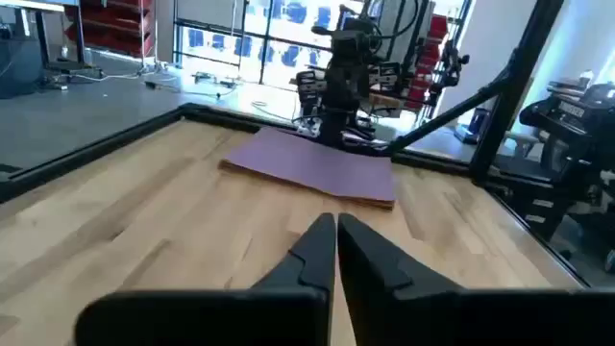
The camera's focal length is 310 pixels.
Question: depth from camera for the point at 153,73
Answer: approximately 424.5 cm

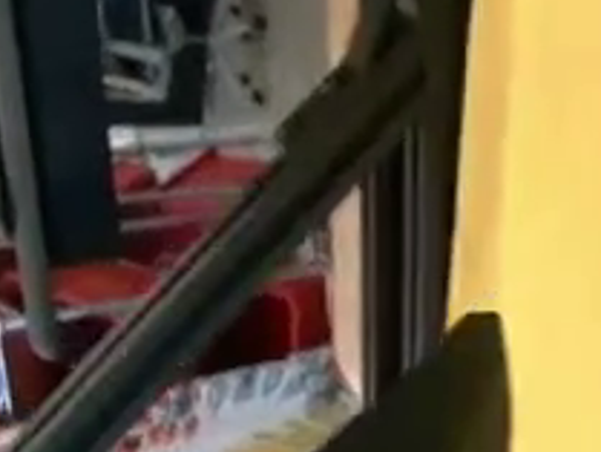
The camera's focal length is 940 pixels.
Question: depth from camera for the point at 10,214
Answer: approximately 71.4 cm

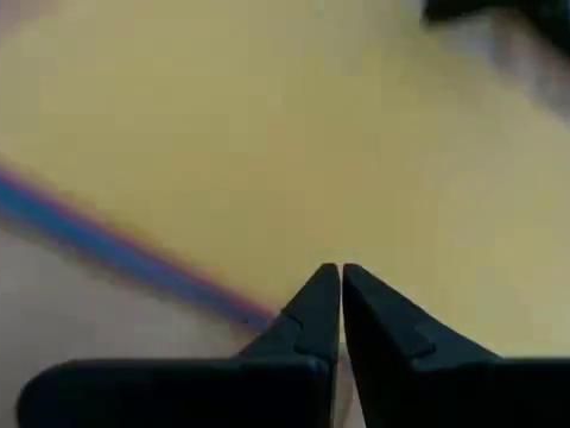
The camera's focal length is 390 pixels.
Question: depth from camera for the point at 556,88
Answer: approximately 30.6 cm

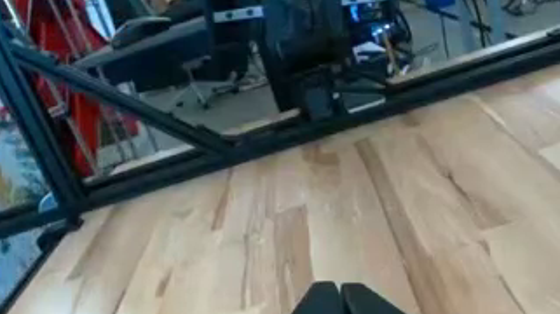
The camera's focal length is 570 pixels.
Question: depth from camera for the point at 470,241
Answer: approximately 41.1 cm

